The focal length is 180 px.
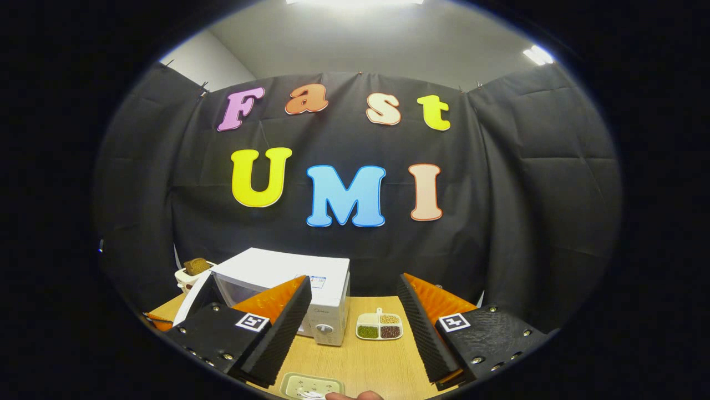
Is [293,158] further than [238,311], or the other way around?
[293,158]

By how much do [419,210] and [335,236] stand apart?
395 millimetres

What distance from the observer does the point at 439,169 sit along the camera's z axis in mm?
787

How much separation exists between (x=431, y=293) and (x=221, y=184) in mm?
948

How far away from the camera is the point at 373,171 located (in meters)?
0.758

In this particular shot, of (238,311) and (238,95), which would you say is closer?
(238,311)

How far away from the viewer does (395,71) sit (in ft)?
2.664

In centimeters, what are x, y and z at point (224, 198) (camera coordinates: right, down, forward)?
(-63.9, -3.2, 69.3)

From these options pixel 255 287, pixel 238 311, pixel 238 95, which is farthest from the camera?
pixel 238 95

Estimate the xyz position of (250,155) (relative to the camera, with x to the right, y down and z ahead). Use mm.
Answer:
(-492, -258, 698)

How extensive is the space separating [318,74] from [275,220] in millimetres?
927

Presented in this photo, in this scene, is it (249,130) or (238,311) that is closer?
(238,311)

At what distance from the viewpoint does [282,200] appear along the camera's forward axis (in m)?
0.720

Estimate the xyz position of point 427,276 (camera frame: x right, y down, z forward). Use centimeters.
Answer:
(35.6, 40.9, 75.7)

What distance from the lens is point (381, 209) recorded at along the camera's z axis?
759 mm

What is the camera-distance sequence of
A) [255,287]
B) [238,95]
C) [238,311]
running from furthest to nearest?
1. [238,95]
2. [255,287]
3. [238,311]

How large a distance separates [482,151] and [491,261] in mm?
647

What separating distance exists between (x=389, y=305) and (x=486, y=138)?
1.033 m

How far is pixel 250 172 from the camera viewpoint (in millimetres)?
702

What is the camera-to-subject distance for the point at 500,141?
613mm

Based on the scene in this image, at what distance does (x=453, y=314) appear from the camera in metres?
0.068

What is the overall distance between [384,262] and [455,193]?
51.9 cm

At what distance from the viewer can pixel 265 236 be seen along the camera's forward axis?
0.712 metres
